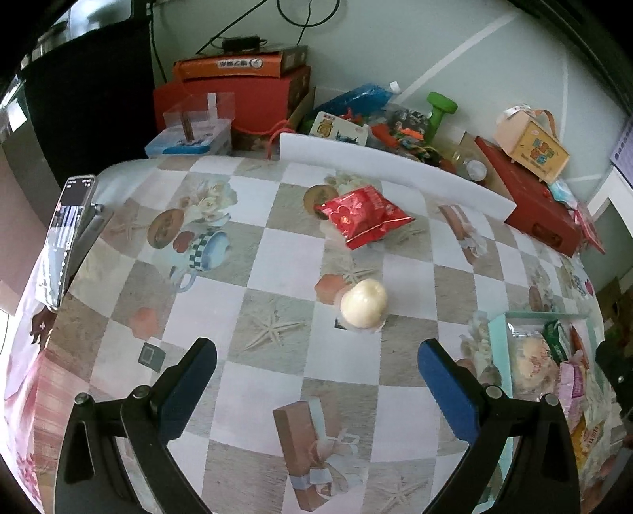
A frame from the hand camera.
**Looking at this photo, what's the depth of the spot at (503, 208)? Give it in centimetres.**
31.6 cm from the camera.

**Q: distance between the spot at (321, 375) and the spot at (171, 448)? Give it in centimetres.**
~14.0 cm

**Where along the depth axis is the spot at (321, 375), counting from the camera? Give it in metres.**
The spot at (321, 375) sits about 0.178 m away.

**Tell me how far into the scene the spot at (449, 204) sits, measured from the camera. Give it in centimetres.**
Its depth is about 30.4 cm.

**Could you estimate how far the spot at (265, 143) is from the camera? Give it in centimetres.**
Its depth is about 43.2 cm.

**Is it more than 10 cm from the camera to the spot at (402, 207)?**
yes

